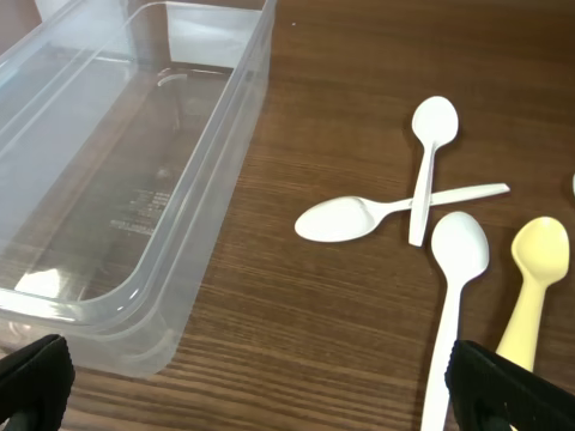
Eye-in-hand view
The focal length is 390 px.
Q1. Does the camera see the spot at (309,140) from a shorter distance than the spot at (110,60)? Write 1 for yes and 0 for no.
A1. 1

Q2. What distance is there between the spot at (37,377) and the spot at (309,140)? No need to be exact.
A2. 28 cm

Q3. I'd like to know which is nearer the camera: the spot at (37,377) or the spot at (533,34).
A3. the spot at (37,377)

